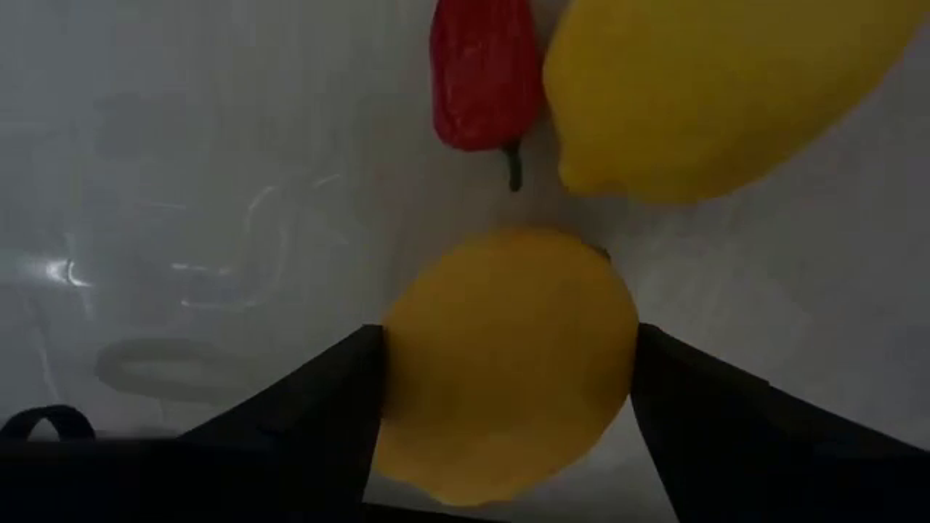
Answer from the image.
Prompt: Along the tool's pointing axis, how far past the tip is the small red pepper located at <486, 58>?
[A] 0.6 inches [B] 2.1 inches [C] 4.2 inches [D] 1.1 inches
Response: A

Prompt: Say how far the tool tip is from the yellow fruit located at <512, 324>. Answer in inches.
Response: 0.6 inches

Prompt: Does the robot need to move its hand up or down, as its camera sees things, to point at the small red pepper located at <486, 58>?
[A] down [B] up
Response: B

